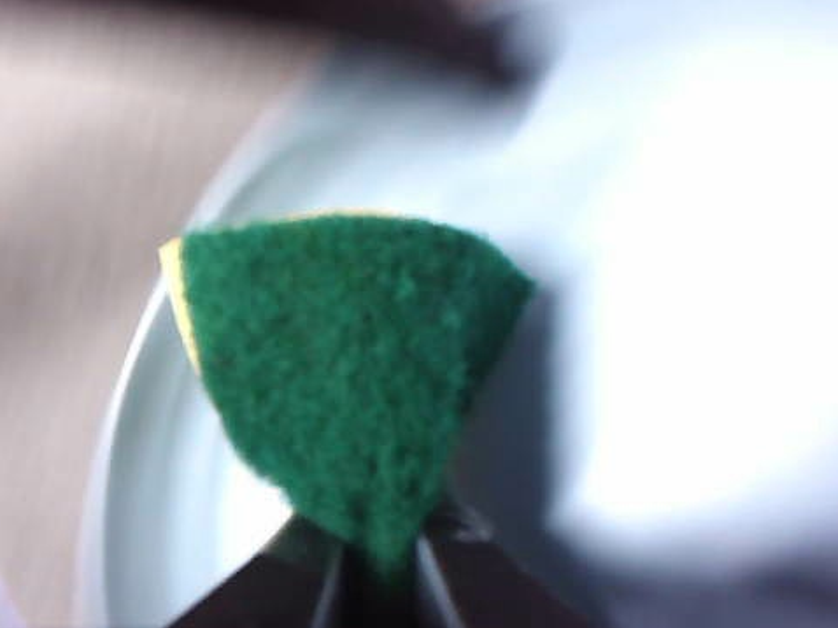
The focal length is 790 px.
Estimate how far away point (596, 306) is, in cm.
16.7
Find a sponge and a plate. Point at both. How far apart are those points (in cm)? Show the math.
Sponge: at (346, 337), depth ≈ 11.4 cm
Plate: at (691, 451), depth ≈ 15.3 cm
Difference across the image ≈ 6.9 cm
Depth difference = 15.3 - 11.4 = 3.9 cm
Distance = √(difference across the image² + depth difference²) = √(6.9² + 3.9²) = 7.9 cm
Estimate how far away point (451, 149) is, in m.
0.190
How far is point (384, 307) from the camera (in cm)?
11.5
